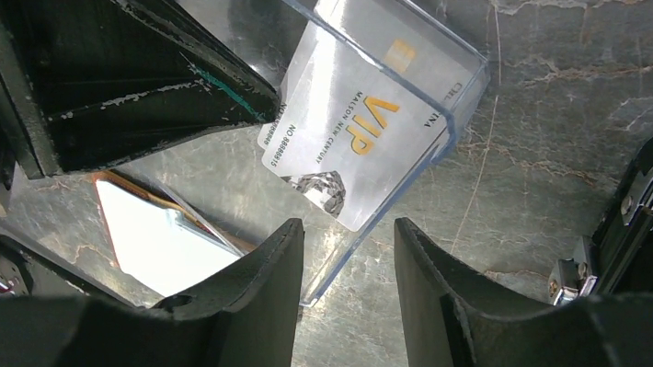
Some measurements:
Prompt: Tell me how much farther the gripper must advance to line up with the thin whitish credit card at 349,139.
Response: Estimated 3.3 centimeters.

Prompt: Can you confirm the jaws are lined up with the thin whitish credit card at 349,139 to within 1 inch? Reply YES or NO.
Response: YES

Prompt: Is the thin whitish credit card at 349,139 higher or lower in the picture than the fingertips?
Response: In the picture, the thin whitish credit card at 349,139 appears higher than the fingertips.

